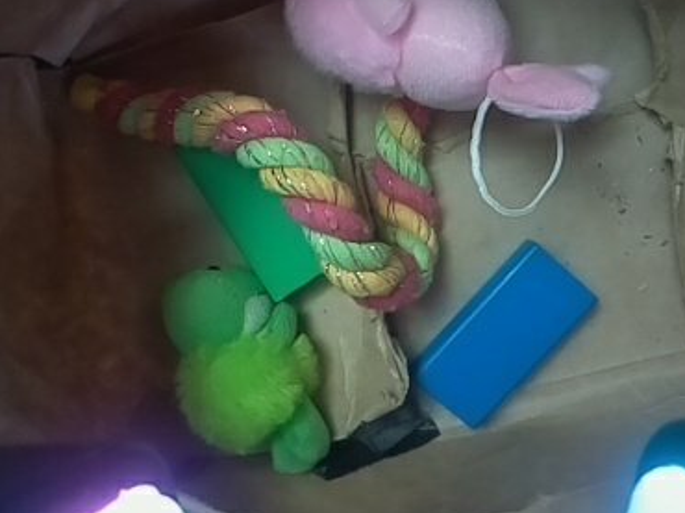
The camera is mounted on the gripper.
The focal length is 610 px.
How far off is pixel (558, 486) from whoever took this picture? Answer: 6 in
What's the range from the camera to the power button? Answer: This photo doesn't show any power button.
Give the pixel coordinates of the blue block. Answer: (504, 334)
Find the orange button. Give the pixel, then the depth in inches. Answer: I don't see the orange button anywhere in the frame.
